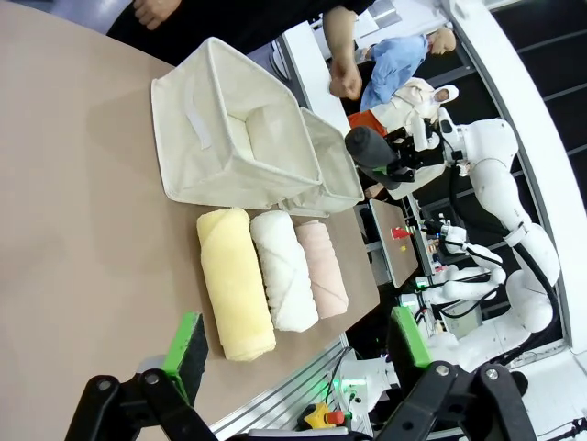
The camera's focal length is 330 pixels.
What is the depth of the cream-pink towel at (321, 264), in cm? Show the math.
True span ≈ 20.8 cm
Edges: (310, 221), (335, 315)
Span in pixels = √((335 - 310)² + (315 - 221)²) = 97 px
Distance from the camera = focal length × true span / span in pixels = 330 × 20.8 / 97 = 70.8 cm
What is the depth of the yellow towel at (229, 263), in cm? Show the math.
True span ≈ 21.0 cm
Edges: (218, 211), (251, 360)
Span in pixels = √((251 - 218)² + (360 - 211)²) = 153 px
Distance from the camera = focal length × true span / span in pixels = 330 × 21.0 / 153 = 45.3 cm
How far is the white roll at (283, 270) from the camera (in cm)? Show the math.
True span ≈ 21.0 cm
Edges: (269, 211), (299, 331)
Span in pixels = √((299 - 269)² + (331 - 211)²) = 124 px
Distance from the camera = focal length × true span / span in pixels = 330 × 21.0 / 124 = 55.9 cm
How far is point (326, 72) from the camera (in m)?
1.75
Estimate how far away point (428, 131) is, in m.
0.65
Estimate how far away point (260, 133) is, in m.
0.69
